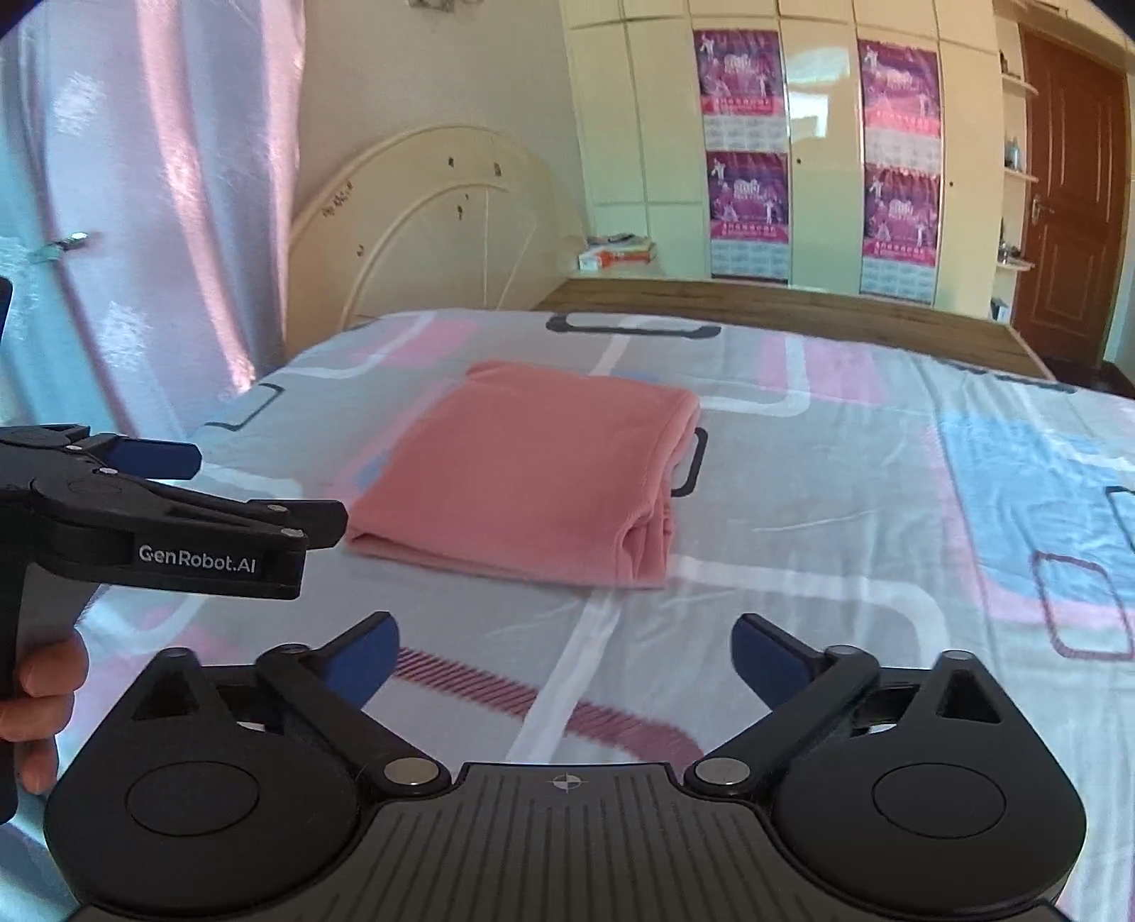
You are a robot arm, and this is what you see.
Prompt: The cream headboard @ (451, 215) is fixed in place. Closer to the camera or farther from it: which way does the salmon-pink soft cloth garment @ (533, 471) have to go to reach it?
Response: Farther.

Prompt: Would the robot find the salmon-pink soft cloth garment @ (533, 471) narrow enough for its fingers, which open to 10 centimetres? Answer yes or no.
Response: No.

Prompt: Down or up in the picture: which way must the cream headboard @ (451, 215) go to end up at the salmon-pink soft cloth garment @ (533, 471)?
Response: Down.

